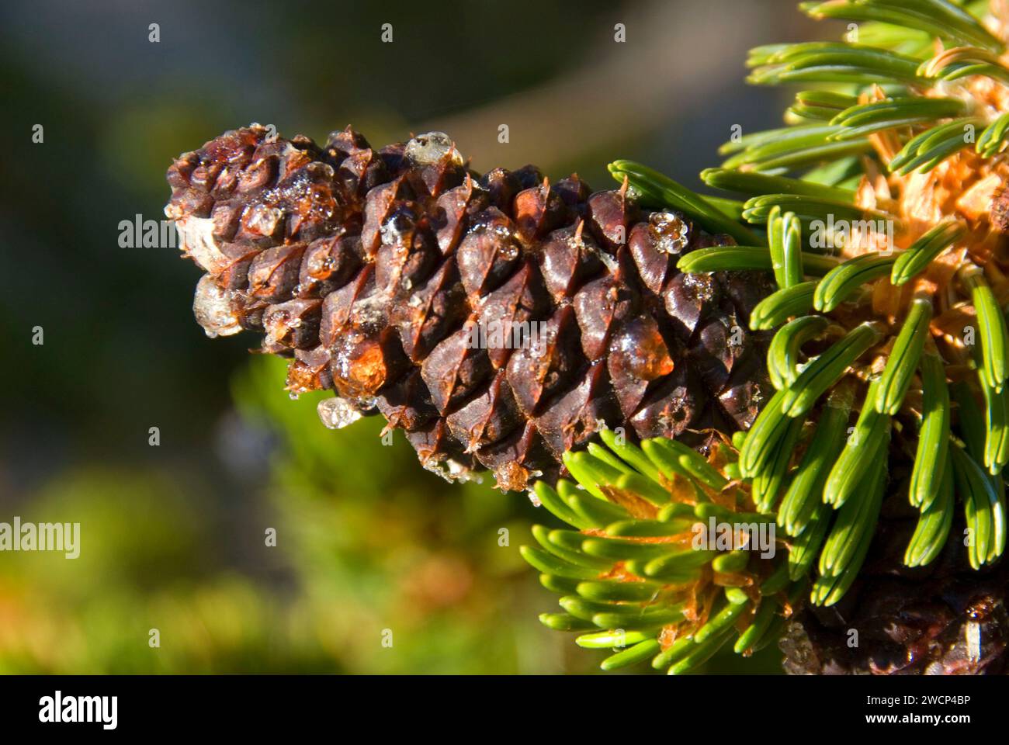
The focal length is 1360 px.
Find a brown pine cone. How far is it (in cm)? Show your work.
Pixel: (463, 297)
Endpoints: (165, 211), (766, 382)
Size in pixels = √((766 - 165)² + (382 - 211)²) = 625 px
Physical size ≈ 7.7 cm
Depth = focal length · physical size / size in pixels = 1360 · 7.7 / 625 = 16.8 cm
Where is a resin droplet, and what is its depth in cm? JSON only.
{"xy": [214, 309], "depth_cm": 17.7}
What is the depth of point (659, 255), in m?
0.167
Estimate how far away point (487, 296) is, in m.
0.165
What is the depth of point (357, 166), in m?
0.171
